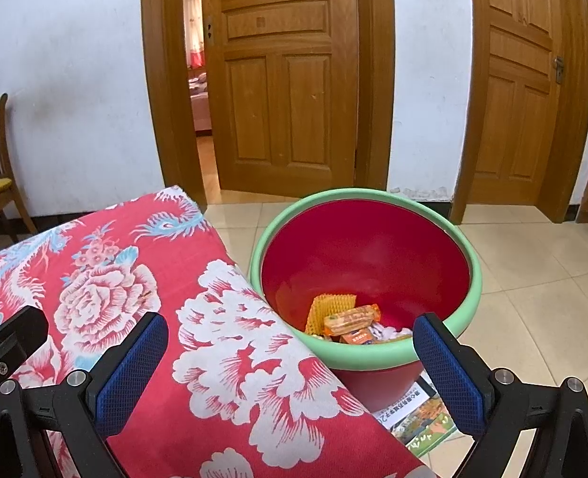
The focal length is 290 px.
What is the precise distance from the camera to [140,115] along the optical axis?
3.393ft

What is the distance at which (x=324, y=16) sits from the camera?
102.0 cm

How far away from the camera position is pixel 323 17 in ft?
3.361

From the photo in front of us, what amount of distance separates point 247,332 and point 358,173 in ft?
4.096

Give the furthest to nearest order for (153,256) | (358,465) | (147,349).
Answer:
(153,256) > (358,465) > (147,349)

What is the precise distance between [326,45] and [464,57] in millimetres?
609

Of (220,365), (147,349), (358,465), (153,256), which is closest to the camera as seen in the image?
(147,349)

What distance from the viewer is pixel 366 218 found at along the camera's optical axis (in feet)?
1.292

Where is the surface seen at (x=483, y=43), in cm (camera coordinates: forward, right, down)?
(82.3, 79.7, -80.7)

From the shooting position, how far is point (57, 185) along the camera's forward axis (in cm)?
119.9

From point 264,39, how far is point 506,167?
4.927ft

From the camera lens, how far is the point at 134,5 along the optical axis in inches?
29.61

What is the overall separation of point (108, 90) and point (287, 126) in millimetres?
884

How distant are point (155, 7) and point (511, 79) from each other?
5.684 feet

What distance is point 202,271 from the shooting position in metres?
0.253

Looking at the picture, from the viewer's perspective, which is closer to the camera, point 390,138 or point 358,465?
point 358,465

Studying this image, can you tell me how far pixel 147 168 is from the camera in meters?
1.176

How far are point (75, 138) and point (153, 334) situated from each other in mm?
1492

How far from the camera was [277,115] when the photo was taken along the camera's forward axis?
1.369 m

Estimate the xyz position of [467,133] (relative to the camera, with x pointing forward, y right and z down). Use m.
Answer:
(1.060, 0.765, -0.458)

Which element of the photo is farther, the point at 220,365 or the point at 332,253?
the point at 332,253

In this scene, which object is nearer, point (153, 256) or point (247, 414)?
point (247, 414)

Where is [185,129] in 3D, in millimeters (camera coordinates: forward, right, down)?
(1212, -496, -500)
